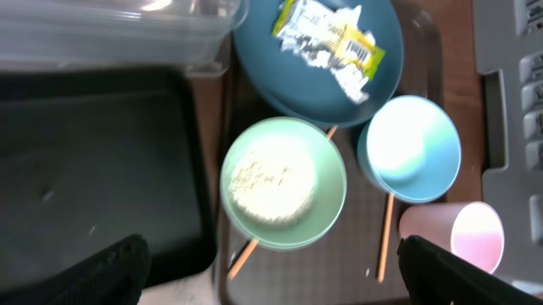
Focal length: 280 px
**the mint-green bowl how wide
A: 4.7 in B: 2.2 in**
A: 4.7 in

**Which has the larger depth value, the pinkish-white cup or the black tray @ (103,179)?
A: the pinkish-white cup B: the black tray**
A: the pinkish-white cup

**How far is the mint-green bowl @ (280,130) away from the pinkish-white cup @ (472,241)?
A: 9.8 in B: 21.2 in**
A: 9.8 in

